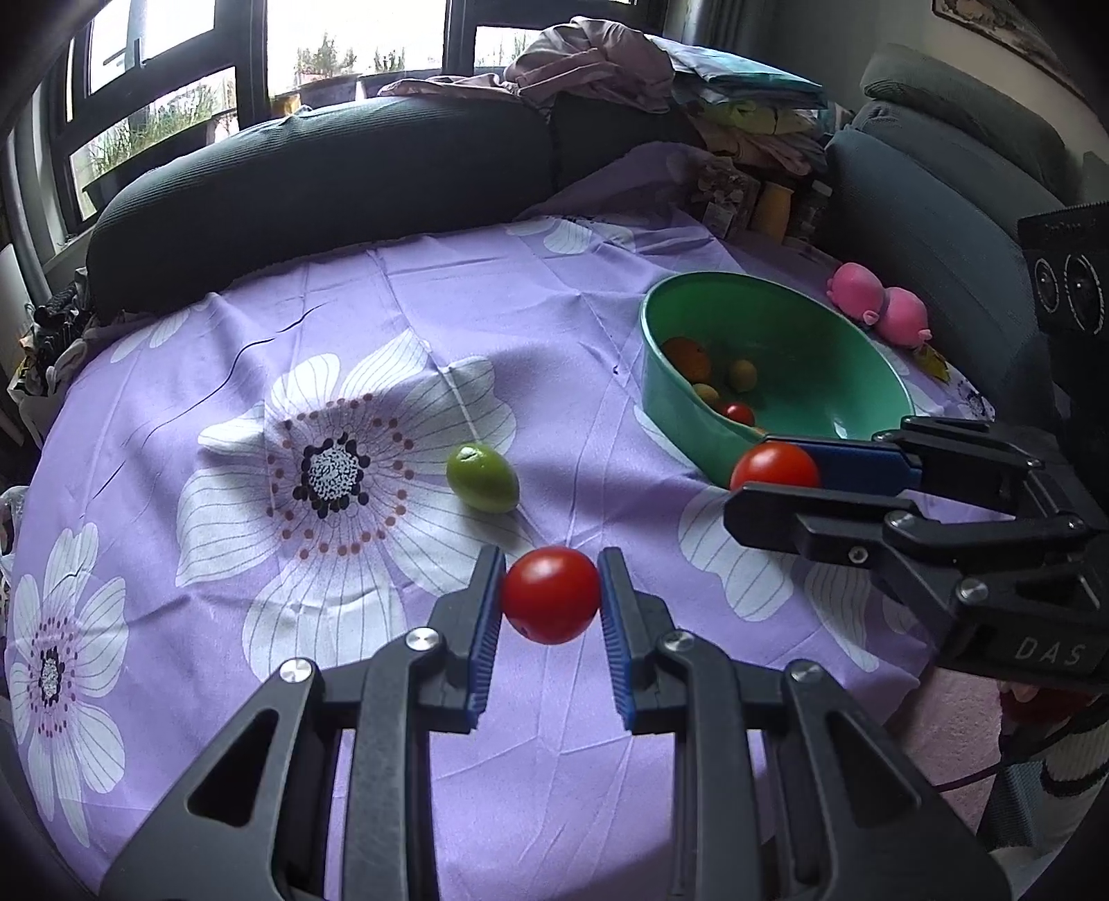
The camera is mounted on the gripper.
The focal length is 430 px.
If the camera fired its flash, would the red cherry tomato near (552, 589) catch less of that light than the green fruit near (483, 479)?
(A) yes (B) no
B
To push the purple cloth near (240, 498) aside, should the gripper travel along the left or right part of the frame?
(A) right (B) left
B
